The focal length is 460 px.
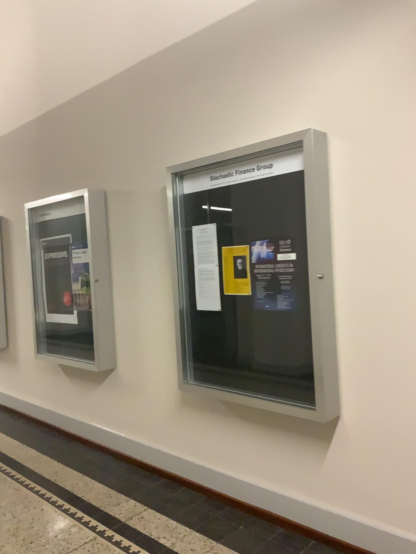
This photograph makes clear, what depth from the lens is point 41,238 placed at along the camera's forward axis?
435 cm

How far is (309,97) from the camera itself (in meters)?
2.45

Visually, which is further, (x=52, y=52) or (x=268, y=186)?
(x=52, y=52)

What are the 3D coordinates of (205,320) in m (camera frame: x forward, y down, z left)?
(2.98, 0.32, 0.01)

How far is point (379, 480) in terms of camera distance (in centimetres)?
230

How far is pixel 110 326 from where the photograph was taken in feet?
12.3

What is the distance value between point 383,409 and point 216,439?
121 centimetres

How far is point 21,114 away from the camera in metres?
4.45

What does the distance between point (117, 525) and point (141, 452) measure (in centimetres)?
84

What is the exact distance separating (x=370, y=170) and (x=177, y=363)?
178cm

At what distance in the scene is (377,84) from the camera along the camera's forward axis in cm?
221

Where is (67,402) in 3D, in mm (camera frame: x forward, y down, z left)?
(4289, 1222, 1298)

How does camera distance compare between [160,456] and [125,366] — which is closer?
[160,456]

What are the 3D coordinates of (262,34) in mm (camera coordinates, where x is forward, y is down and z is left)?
(2648, -1355, -316)

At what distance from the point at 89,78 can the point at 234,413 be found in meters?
2.92

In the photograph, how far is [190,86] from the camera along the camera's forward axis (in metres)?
3.06

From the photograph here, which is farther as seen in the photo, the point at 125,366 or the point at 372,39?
the point at 125,366

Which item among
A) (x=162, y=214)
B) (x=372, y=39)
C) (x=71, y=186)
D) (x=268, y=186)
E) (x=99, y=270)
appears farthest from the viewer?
(x=71, y=186)

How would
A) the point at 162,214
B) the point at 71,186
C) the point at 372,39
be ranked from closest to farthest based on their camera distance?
the point at 372,39
the point at 162,214
the point at 71,186

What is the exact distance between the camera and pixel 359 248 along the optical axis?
7.62 ft

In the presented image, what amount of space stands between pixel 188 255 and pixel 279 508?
5.31 ft

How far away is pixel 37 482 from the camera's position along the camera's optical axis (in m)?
3.40

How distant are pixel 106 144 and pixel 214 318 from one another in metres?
1.76
